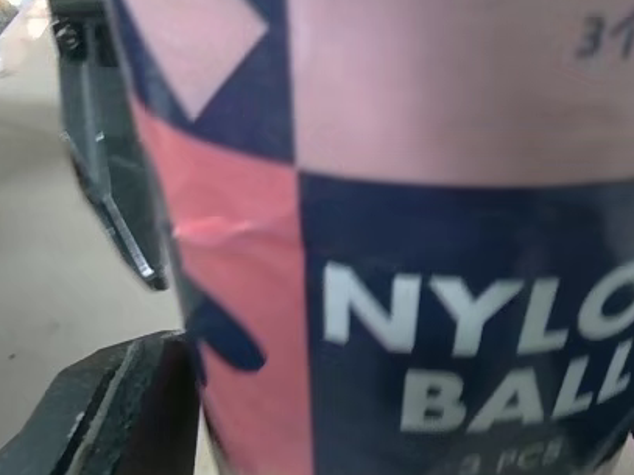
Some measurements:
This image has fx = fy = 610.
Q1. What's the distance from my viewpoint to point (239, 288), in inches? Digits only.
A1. 2.2

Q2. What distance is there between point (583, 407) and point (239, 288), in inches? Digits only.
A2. 1.4

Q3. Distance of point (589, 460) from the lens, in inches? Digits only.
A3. 2.5

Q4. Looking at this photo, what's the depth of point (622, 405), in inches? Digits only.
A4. 2.4

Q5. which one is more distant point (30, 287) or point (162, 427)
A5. point (30, 287)

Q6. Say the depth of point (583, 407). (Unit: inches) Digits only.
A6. 2.3

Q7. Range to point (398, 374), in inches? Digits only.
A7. 2.1

